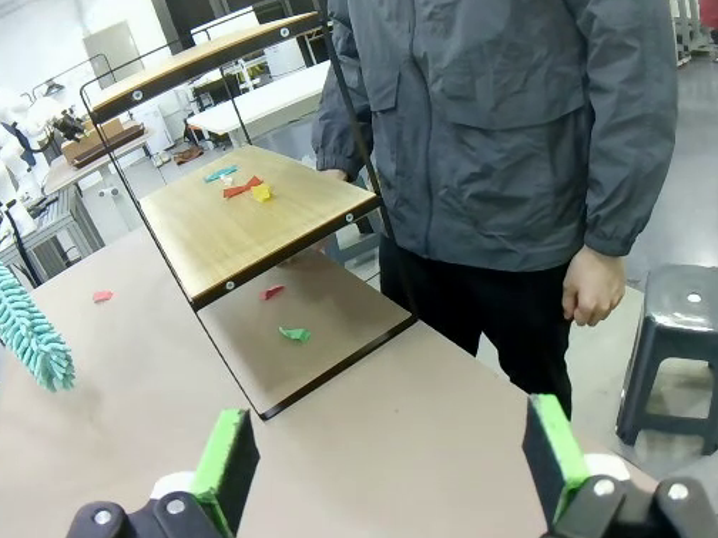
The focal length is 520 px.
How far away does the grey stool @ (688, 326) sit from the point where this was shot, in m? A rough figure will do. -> Roughly 0.96 m.
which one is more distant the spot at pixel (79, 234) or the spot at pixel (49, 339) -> The farther one is the spot at pixel (79, 234).
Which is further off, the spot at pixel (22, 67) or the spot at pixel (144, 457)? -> The spot at pixel (22, 67) is the farther one.
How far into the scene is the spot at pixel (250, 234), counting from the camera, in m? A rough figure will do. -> Roughly 0.50 m.
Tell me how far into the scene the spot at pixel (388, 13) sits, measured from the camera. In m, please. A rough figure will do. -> Estimated at 0.58 m.
